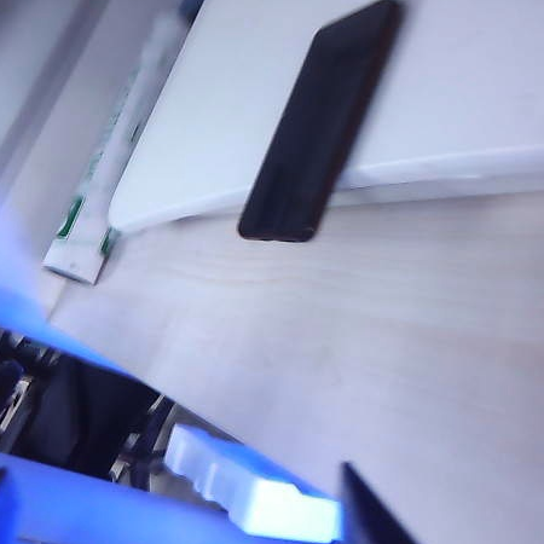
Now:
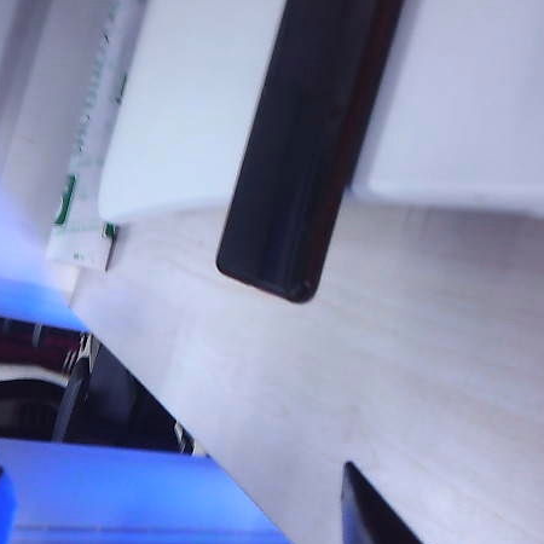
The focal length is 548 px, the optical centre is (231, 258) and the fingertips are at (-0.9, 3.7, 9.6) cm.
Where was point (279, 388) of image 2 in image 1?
[262, 347]
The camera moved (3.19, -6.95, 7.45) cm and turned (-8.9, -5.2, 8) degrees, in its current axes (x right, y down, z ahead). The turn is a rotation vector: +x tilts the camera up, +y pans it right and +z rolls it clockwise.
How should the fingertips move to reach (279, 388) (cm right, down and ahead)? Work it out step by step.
Match in image 1: (262, 347)
Lens distortion: small
Without the rotation = (262, 347) rotated by (8.9, 5.2, -8) degrees = (318, 253)
Shift in y = 253 - 388 = -135 px
Pixels from centre = 253 - 258 = -5 px
Depth = (focal length * move down - pixels from centre * move ahead) / shift = (548 * (-6.95) - (-5) * 7.45) / (-135) = (-3808.6 - (-37.25)) / (-135) = -3771.35 / (-135) = 27.9 cm
Right of the camera = (x - centre x) * depth / focal length = (279 - 231) * 27.9 / 548 = 2.4 cm
Down from the camera = (y - centre y) * depth / focal length = (388 - 258) * 27.9 / 548 = 6.6 cm
Offset = (right, down, depth) - fingertips = (2.4, 6.6, 27.9) - (-0.9, 3.7, 9.6) = (3.3, 2.9, 18.3) cm
Is that point where the fingertips would close? no
